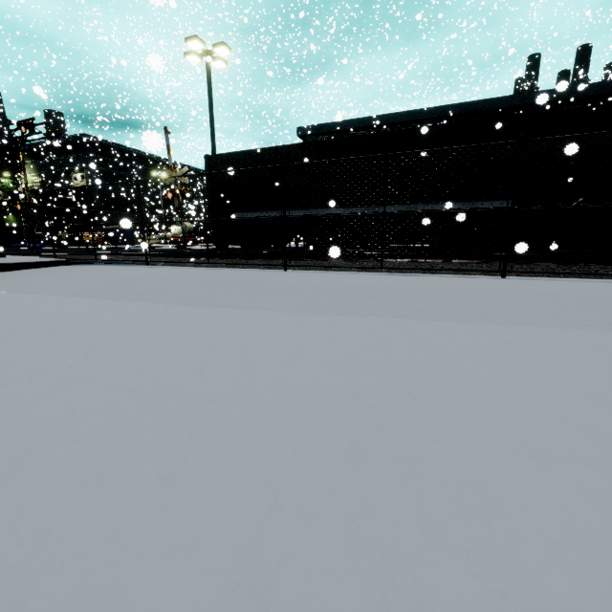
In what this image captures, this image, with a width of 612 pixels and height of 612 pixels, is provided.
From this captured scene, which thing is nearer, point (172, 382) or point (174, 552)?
point (174, 552)

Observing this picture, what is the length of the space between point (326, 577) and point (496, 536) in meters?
0.31

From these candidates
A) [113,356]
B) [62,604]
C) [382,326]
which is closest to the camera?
[62,604]

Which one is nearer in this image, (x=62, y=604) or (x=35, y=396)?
(x=62, y=604)

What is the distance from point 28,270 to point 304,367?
10311 mm

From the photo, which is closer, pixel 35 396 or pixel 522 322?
pixel 35 396

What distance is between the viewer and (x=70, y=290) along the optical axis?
540cm

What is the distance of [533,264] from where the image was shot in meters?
5.93

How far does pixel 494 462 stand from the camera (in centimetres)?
71

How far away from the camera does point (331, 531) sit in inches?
21.0

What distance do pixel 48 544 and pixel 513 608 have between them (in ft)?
2.41

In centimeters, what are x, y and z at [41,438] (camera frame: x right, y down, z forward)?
(-69, 35, 80)

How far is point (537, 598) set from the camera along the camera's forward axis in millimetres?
443

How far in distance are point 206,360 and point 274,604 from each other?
3.30ft

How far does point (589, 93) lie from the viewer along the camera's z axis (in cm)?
2053

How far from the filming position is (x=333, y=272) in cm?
654

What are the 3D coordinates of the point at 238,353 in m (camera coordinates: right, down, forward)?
(-0.31, 0.22, 1.39)

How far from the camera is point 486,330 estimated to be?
1738 millimetres

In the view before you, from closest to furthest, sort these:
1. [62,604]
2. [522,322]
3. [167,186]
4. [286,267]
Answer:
1. [62,604]
2. [522,322]
3. [286,267]
4. [167,186]

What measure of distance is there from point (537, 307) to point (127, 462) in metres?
3.84

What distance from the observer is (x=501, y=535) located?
1.75 ft

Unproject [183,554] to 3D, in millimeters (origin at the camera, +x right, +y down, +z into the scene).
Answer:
(-202, 409, 504)

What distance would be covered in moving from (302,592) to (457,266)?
660 cm
